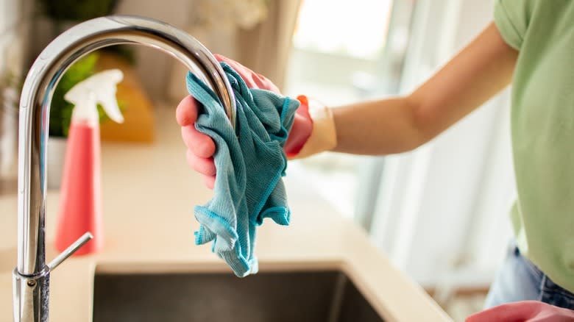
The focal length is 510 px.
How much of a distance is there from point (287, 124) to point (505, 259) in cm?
57

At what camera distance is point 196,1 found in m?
1.89

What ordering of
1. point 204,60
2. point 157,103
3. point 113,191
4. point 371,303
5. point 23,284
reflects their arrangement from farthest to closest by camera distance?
point 157,103 > point 113,191 > point 371,303 > point 23,284 > point 204,60

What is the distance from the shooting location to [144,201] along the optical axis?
1.04 meters

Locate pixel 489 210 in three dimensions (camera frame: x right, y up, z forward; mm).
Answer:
(866, -212, 2174)

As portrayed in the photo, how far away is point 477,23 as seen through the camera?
1.90m

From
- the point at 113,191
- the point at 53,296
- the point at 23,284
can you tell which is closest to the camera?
the point at 23,284

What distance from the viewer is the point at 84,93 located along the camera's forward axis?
837 mm

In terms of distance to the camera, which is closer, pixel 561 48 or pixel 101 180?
pixel 561 48

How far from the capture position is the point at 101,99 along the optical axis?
2.77ft

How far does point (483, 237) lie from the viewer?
2227 mm

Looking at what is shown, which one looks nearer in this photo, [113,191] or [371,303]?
[371,303]

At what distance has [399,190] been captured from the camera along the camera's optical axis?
218cm

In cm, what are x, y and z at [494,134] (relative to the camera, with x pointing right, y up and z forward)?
(86, 11, 210)

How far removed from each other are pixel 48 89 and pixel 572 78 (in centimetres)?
63

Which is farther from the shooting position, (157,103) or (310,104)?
(157,103)

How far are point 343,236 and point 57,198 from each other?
1.87 feet

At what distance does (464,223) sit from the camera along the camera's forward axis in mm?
2236

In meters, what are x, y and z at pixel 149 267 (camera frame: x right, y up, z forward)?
(-0.22, -0.17, 0.82)

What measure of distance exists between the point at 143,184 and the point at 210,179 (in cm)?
67

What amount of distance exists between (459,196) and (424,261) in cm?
33

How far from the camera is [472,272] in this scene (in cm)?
229

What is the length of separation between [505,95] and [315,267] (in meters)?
1.51
